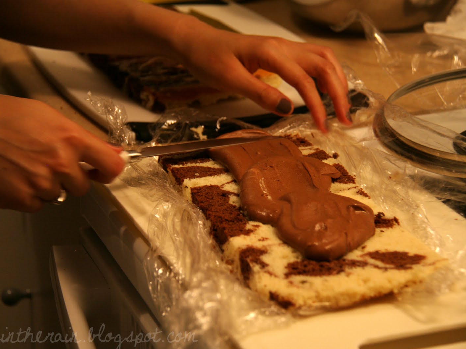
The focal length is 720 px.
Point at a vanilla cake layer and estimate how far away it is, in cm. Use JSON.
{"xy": [285, 262], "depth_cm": 50.7}
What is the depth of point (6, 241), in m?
0.87
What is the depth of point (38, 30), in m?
0.79
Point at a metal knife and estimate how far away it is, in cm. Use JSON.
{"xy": [191, 146], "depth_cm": 62.6}
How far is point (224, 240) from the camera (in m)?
0.53
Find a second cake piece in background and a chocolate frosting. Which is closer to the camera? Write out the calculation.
Second cake piece in background: at (164, 82), depth: about 80.2 cm
Chocolate frosting: at (295, 197), depth: about 53.6 cm
Compare the depths: 53.6 < 80.2
Answer: chocolate frosting
